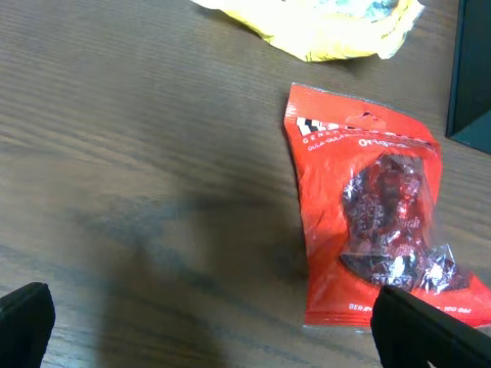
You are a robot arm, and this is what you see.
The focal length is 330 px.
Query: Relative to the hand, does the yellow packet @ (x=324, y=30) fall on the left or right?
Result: For the yellow packet @ (x=324, y=30), it's right.
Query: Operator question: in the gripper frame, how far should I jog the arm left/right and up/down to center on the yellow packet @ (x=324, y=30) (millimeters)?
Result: It's 87mm to the right and 67mm up.
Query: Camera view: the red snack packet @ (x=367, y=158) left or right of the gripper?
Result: Right, no doubt.
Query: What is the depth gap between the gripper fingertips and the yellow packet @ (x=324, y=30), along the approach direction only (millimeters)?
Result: About 205mm, forward only.
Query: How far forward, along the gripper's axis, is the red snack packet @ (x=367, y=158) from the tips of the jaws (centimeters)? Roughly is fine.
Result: The red snack packet @ (x=367, y=158) is 11cm ahead.
